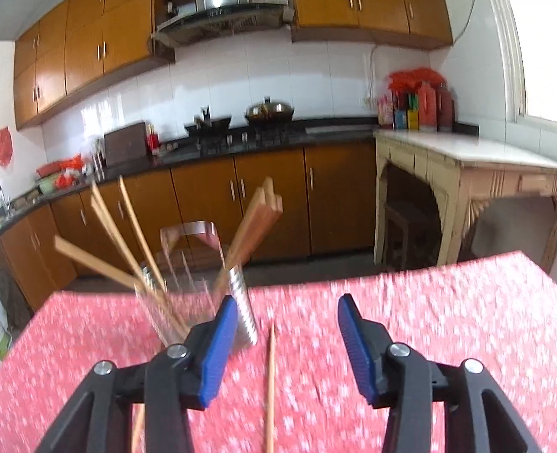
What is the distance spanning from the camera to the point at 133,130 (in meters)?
1.659

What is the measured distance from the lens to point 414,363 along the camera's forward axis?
0.211ft

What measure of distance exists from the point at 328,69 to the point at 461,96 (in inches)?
37.40

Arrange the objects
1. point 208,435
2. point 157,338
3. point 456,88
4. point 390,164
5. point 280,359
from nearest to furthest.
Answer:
1. point 208,435
2. point 280,359
3. point 157,338
4. point 390,164
5. point 456,88

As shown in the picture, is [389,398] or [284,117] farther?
[284,117]

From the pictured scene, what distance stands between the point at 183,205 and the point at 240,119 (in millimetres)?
760

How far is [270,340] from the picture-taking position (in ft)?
1.104

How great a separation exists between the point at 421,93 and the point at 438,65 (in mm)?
484

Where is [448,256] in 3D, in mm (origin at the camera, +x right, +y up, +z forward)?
(520, -88, 673)

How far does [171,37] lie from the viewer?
1223 millimetres

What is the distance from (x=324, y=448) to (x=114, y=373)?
239mm

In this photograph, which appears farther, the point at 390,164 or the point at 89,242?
the point at 89,242

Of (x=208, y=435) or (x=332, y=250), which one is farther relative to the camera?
(x=332, y=250)

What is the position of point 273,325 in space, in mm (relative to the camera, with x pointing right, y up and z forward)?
(-9, -145, 364)

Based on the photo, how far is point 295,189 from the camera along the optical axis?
1381 mm

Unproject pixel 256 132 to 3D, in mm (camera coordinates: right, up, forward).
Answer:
(-140, 577, 1521)

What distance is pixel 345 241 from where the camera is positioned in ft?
5.015

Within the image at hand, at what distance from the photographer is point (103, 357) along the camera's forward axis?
0.310m

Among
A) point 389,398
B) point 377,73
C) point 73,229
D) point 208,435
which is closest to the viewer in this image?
point 389,398

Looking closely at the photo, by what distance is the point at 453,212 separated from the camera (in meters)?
0.620

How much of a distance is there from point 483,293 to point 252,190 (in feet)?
3.903

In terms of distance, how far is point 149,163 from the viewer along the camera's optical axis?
140.6 centimetres

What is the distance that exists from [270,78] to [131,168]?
3.584ft
